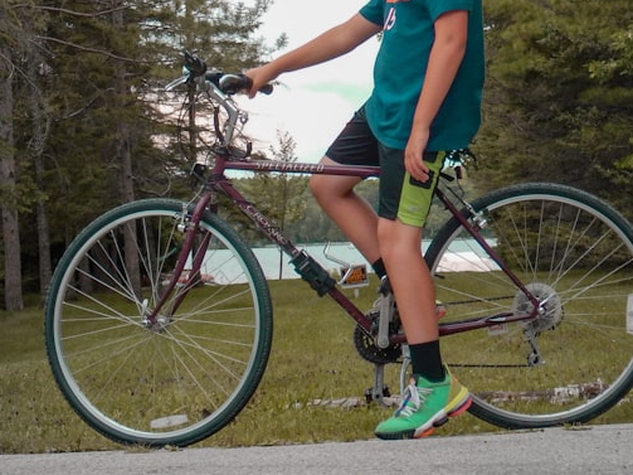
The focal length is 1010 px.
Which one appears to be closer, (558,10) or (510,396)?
(510,396)

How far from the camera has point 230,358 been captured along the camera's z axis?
13.4 ft

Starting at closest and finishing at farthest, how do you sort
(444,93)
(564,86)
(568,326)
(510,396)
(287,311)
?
1. (444,93)
2. (568,326)
3. (510,396)
4. (287,311)
5. (564,86)

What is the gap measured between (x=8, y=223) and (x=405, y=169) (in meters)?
21.5

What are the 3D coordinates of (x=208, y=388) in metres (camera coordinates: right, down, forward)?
(-0.44, 0.61, 4.16)

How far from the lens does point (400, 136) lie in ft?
12.1

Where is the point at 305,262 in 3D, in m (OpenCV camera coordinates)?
(-0.04, 0.10, 4.10)

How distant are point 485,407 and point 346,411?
202 centimetres

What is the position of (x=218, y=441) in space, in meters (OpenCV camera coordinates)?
(-0.45, 0.93, 4.74)

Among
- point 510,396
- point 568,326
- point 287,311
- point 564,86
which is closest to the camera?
point 568,326

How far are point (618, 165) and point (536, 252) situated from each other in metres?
13.9

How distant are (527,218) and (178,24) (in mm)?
22495

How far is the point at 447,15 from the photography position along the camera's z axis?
3492mm

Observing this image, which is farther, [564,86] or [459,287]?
[564,86]

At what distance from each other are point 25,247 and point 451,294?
30.2 meters

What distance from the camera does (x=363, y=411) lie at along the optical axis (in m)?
5.96

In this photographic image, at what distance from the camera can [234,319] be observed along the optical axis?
13.0ft

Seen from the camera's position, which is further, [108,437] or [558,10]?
[558,10]

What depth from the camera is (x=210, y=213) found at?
408 cm

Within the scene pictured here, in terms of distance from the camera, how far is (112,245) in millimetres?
4411

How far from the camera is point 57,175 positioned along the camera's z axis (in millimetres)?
27155

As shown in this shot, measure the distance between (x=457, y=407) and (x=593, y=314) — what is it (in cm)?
78

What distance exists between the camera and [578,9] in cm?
1833
